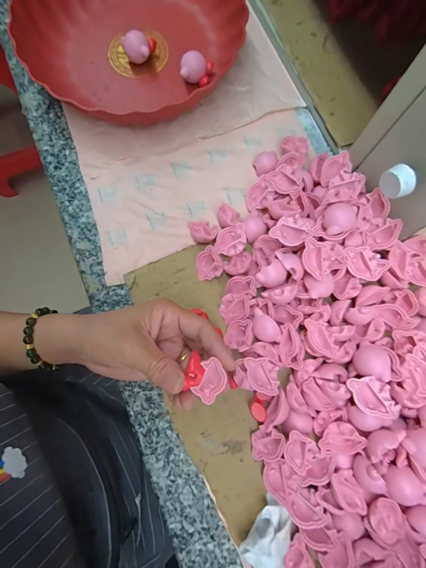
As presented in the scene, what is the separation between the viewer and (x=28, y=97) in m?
0.346

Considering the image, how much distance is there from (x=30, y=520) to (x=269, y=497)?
0.188 m

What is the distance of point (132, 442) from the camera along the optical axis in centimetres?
37.9

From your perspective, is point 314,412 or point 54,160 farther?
point 54,160

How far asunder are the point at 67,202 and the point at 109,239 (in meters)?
0.065

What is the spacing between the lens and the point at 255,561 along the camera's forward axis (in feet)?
0.772

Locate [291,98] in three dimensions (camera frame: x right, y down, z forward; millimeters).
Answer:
(97, -227, 361)

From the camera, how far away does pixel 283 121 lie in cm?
33.8

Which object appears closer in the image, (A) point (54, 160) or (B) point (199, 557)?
(B) point (199, 557)

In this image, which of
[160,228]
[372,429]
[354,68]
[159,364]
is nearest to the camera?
[159,364]

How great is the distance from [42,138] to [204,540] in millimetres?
441

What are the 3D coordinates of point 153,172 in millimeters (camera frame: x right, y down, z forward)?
(-67, -126, 332)

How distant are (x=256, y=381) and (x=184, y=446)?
9.3 centimetres

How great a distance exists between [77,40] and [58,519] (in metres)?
0.500

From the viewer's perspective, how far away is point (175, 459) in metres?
0.272

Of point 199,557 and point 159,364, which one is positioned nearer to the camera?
point 159,364

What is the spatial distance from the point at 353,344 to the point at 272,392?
0.087m

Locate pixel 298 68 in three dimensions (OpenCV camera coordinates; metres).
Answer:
(0.101, -0.254, 0.348)

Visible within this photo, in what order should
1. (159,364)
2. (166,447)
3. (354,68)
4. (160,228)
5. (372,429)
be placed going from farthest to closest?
(354,68) → (160,228) → (166,447) → (372,429) → (159,364)

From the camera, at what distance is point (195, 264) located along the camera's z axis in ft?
0.981

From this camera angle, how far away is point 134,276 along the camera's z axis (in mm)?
299

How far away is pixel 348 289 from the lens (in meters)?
0.281

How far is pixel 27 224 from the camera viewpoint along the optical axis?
1360 millimetres
